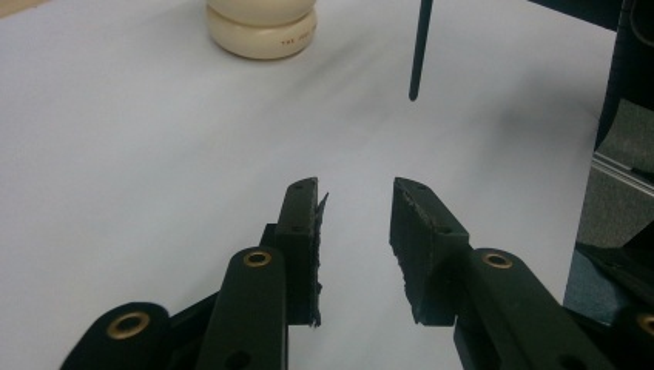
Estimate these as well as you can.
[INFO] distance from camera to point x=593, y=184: 108.0 cm.
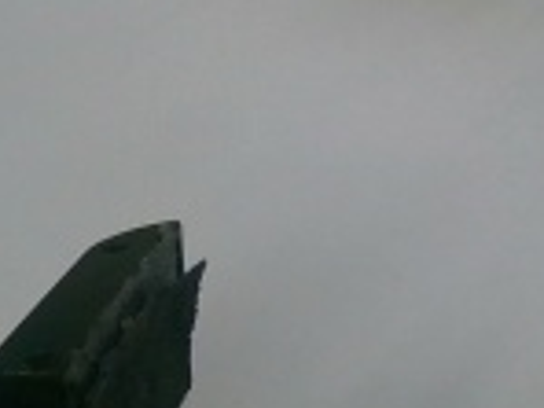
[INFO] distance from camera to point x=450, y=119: 26.7 cm.
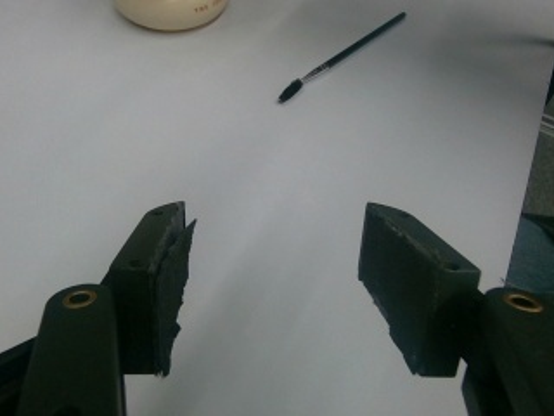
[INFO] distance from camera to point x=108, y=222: 21.1 cm.
